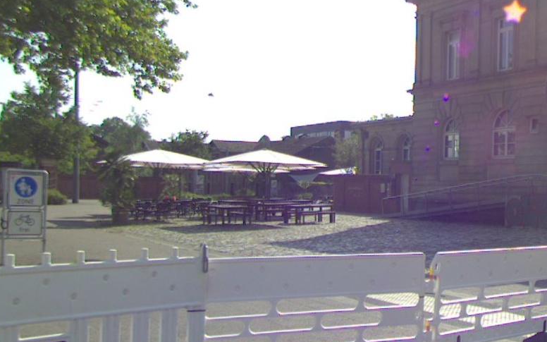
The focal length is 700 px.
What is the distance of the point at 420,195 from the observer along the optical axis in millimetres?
32500

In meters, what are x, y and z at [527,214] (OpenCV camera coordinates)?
(9.10, 1.50, 24.01)

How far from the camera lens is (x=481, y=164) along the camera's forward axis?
28.6 metres

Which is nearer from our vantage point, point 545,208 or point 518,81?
point 545,208

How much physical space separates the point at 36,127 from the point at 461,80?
2917cm

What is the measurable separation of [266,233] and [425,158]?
38.0 feet

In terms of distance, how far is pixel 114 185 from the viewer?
98.9ft

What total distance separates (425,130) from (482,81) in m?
4.32

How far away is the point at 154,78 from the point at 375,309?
2274cm

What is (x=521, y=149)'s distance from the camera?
1042 inches

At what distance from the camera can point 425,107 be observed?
3235 cm

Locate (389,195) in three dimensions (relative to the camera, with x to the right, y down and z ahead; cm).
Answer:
(593, 118, 3527)

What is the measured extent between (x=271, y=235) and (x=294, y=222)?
6.87 metres

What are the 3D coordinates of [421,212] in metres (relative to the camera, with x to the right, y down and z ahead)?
(6.45, 1.72, 29.87)

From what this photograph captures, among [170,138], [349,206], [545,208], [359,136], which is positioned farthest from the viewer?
[170,138]

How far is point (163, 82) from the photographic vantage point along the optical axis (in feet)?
100

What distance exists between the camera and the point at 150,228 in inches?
1083

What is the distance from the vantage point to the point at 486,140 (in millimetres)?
28448

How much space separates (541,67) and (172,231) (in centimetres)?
1471

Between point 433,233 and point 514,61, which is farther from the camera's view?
point 514,61

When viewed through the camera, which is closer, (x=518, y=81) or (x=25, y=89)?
(x=518, y=81)

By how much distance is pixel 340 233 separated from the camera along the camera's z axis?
22.8 m

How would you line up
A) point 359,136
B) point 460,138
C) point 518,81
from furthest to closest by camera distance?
point 359,136
point 460,138
point 518,81
